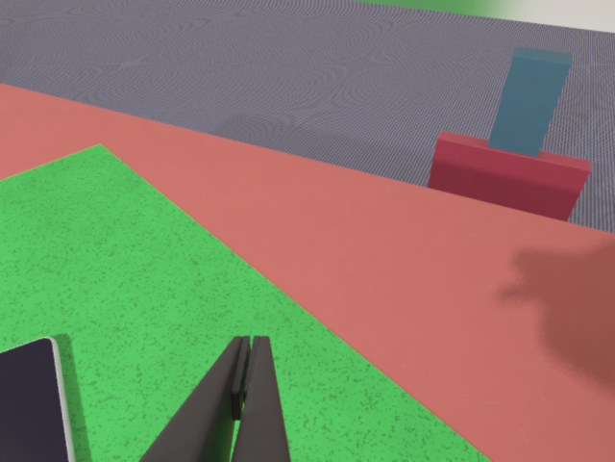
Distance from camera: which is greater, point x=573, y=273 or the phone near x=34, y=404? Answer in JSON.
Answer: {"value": "point x=573, y=273"}
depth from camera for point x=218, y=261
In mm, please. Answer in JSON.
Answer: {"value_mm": 422}
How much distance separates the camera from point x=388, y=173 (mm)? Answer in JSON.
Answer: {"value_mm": 2190}
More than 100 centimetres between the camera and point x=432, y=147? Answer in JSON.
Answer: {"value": true}
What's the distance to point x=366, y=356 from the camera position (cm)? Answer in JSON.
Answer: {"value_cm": 35}
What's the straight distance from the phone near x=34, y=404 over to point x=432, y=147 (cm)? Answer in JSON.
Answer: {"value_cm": 228}
